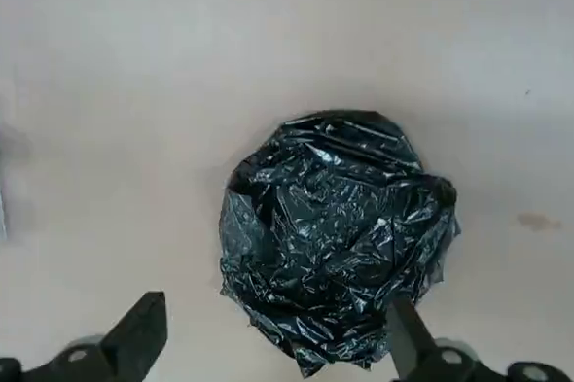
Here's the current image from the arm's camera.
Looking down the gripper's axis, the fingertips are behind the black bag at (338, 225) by 39.9 cm.
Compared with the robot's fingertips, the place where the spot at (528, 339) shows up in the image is lower.
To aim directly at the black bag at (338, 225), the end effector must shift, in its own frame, down.
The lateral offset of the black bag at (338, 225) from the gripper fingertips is 5.9 cm to the right.
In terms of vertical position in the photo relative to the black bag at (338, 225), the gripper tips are further down.
